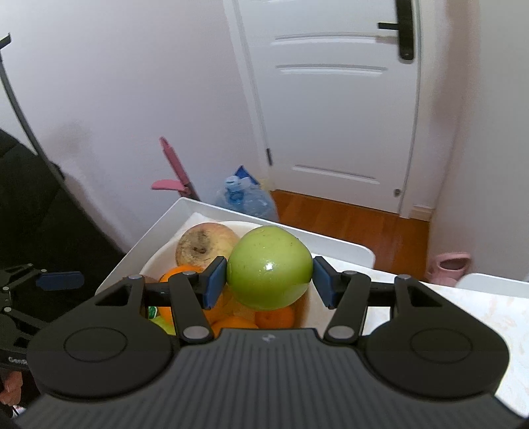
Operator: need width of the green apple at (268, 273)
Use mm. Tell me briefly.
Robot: To fit around the green apple at (268, 273), the fingers should spread 45 millimeters.
